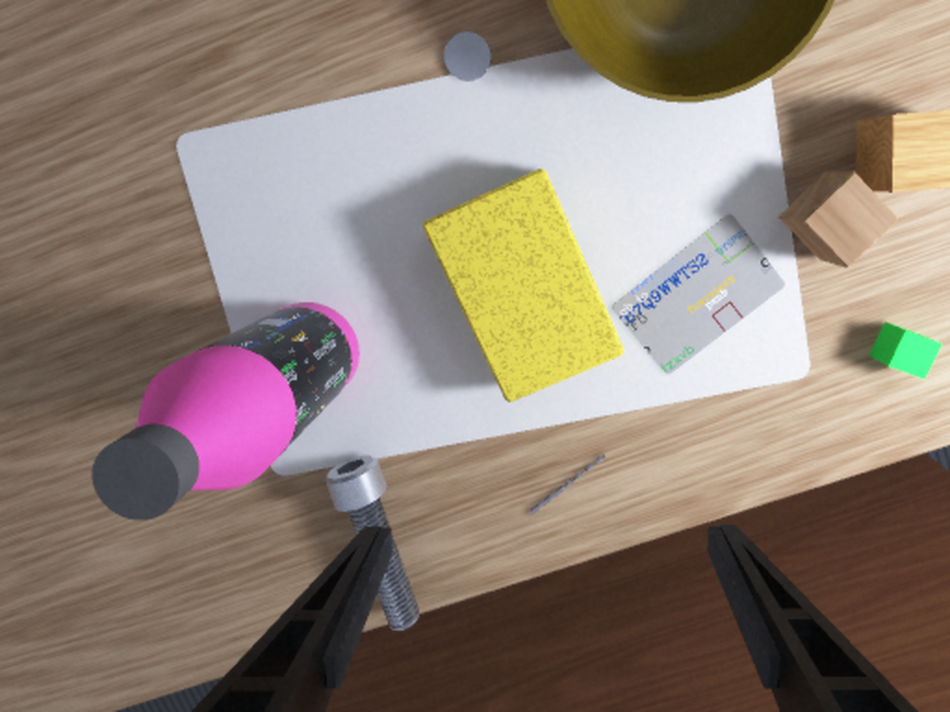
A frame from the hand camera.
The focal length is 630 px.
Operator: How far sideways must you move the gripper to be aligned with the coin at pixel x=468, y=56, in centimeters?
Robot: Left by 4.3 centimetres
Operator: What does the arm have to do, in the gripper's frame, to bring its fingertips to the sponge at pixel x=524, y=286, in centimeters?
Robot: Left by 1.2 centimetres, then up by 0.7 centimetres, then forward by 21.5 centimetres
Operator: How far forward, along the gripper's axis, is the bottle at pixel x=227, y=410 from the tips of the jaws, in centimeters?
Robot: 11.7 centimetres
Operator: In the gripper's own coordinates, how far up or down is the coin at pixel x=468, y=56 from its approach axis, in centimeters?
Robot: Up by 12.7 centimetres
